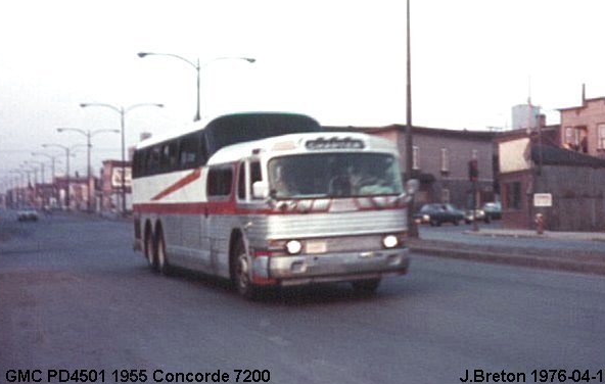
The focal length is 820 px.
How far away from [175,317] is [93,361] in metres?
3.12

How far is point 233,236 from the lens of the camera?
1377 centimetres

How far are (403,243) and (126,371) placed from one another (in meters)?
5.78

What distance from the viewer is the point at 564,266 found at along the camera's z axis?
1712cm

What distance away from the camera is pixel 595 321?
10020 millimetres

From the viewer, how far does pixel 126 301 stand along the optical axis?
14.0 meters

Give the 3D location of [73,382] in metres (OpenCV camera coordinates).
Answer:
(-2.20, 1.82, 7.89)

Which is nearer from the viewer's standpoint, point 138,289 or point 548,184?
point 138,289

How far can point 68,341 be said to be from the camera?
1005cm

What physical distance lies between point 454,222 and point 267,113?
43678 millimetres

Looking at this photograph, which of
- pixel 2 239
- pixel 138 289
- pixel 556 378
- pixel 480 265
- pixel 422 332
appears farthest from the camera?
pixel 2 239

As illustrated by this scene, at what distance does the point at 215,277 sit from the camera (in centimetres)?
1841

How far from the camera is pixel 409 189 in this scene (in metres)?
13.4

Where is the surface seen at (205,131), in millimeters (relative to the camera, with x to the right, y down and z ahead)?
(-1840, -1159, 15686)

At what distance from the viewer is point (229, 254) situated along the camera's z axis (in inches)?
549

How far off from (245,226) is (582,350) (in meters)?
6.05

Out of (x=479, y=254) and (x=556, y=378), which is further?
(x=479, y=254)

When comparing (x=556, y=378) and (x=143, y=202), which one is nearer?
(x=556, y=378)

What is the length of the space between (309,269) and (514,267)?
7818mm

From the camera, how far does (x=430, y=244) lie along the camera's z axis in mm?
25565

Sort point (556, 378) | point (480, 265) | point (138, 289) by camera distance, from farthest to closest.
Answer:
1. point (480, 265)
2. point (138, 289)
3. point (556, 378)

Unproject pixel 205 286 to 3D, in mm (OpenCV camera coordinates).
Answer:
(-1918, 1877, 16343)

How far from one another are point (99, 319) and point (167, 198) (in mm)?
6756
